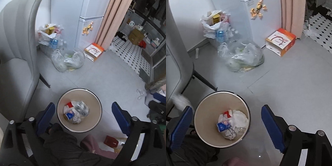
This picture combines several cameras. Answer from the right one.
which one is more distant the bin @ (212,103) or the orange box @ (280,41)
The more distant is the orange box.
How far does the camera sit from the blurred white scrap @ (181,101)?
I'd estimate 0.49 m.
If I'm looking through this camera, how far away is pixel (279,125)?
It's roughly 0.09 m from the lens.
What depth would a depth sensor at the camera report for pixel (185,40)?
1.03 m, roughly.
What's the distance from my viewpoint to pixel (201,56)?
1.18 m from the camera.
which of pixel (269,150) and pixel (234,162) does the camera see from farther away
Pixel (269,150), it's more distant.
